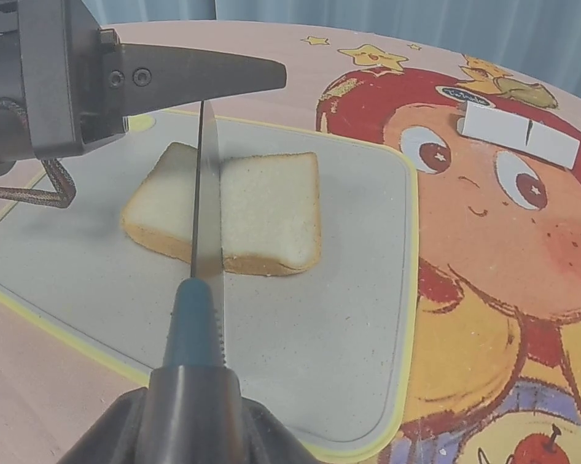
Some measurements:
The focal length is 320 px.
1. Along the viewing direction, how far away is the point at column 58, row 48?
Roughly 6.2cm from the viewpoint.
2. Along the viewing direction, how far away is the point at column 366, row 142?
Roughly 24.6cm from the viewpoint.
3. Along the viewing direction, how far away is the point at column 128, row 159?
Roughly 20.7cm from the viewpoint.
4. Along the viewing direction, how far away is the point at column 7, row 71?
Roughly 7.5cm from the viewpoint.
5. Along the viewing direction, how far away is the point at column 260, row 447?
Roughly 6.6cm from the viewpoint.
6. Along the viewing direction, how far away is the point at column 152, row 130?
Roughly 23.1cm from the viewpoint.
